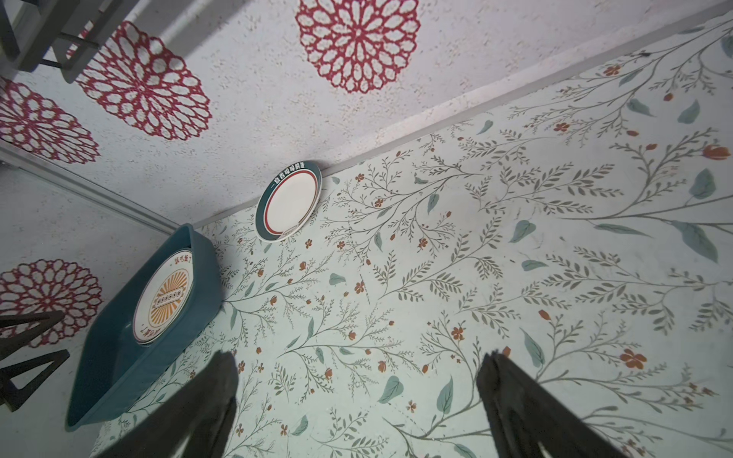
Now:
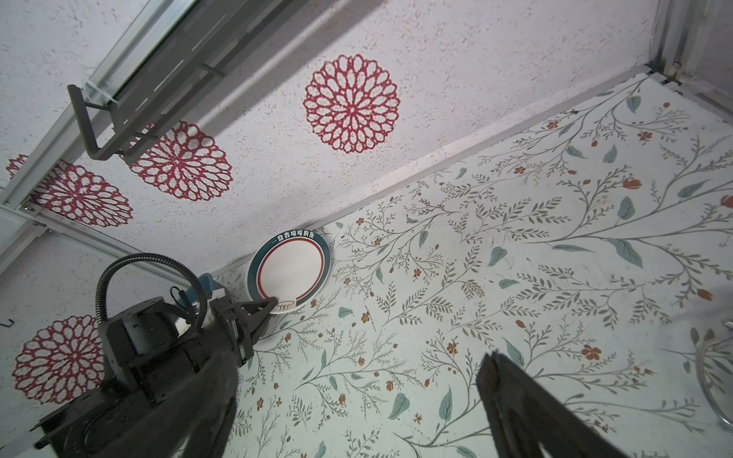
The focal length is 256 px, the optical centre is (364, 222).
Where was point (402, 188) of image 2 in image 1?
[411, 142]
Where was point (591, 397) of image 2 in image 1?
[627, 412]
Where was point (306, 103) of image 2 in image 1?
[299, 18]
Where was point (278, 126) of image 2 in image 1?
[265, 48]
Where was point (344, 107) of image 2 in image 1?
[348, 27]
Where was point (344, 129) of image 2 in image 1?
[346, 60]
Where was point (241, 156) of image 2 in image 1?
[220, 87]
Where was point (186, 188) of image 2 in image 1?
[157, 123]
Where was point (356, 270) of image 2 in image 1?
[351, 233]
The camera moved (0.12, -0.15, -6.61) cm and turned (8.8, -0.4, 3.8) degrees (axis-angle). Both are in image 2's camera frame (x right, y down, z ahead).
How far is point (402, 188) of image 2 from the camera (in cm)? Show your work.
Same point in image 1: (411, 142)
Lens distortion: small
With the camera's turn undone = (411, 142) rotated by (-8.8, 0.4, -3.8) degrees = (407, 181)
Parallax in y = 181 - 188 = -7 px, too small to triangulate
Depth by eye ≈ 53.1 cm
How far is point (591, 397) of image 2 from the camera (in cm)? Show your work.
Same point in image 1: (627, 412)
Lens distortion: small, but non-square pixels can throw off triangulation
Depth by eye ≈ 24.2 cm
